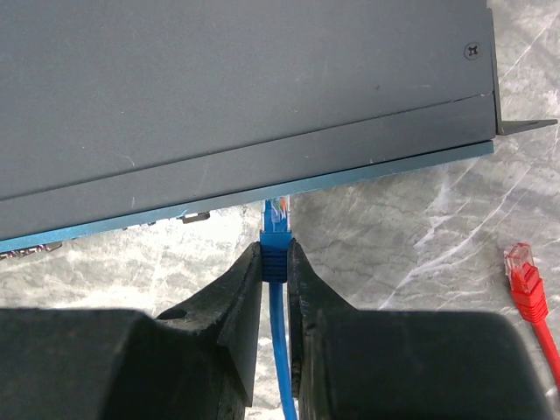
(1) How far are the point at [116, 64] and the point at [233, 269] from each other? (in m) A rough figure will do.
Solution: 0.08 m
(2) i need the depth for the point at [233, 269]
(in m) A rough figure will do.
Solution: 0.11 m
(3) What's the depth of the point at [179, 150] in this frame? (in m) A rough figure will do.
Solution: 0.12 m
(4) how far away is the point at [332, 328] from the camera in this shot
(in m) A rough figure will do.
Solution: 0.03 m
